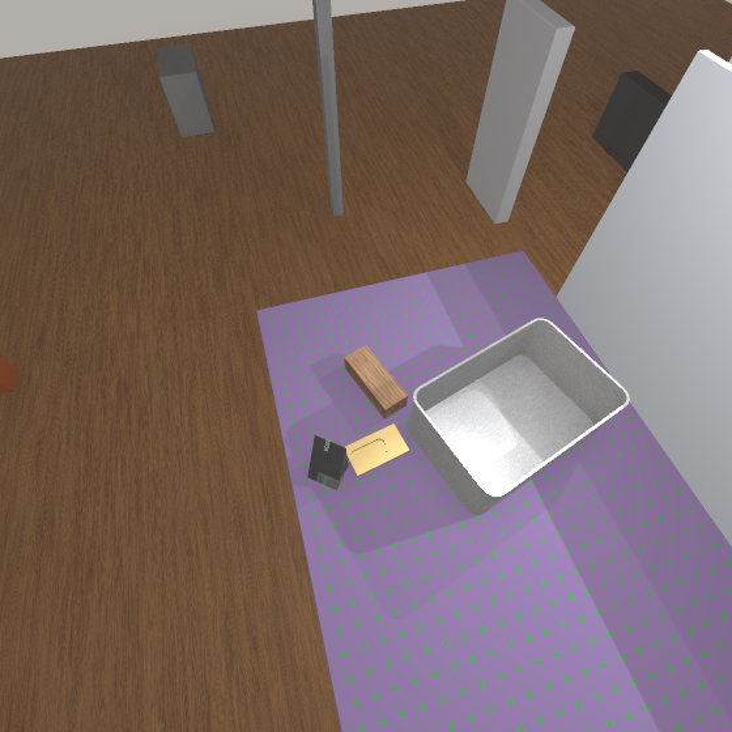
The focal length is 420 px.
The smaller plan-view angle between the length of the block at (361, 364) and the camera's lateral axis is 55 degrees.
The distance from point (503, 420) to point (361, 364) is 31.6 centimeters.
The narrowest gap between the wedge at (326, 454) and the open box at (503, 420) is 14.0 centimeters.
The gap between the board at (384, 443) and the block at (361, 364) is 1.9 centimeters.
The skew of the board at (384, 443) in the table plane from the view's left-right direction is 27 degrees.
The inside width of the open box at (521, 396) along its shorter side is 21.8 centimeters.
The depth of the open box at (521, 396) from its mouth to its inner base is 12.7 centimeters.
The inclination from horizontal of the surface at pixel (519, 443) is 0 degrees.
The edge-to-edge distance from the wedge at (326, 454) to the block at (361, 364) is 12.3 centimeters.
